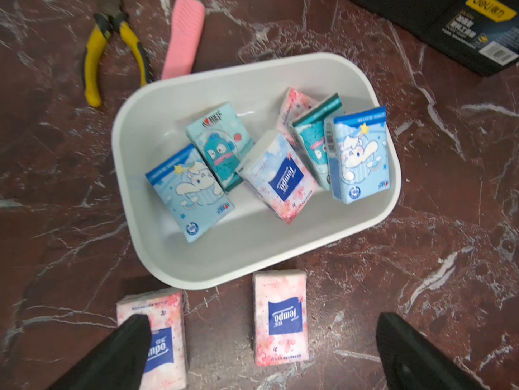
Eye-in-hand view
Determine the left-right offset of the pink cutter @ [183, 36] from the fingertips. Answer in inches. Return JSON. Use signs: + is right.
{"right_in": -3.5}
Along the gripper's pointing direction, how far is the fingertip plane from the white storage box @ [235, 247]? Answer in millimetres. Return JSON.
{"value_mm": 129}
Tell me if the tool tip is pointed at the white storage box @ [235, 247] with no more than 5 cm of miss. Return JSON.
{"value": false}
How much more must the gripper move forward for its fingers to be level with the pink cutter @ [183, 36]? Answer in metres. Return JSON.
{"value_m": 0.249}
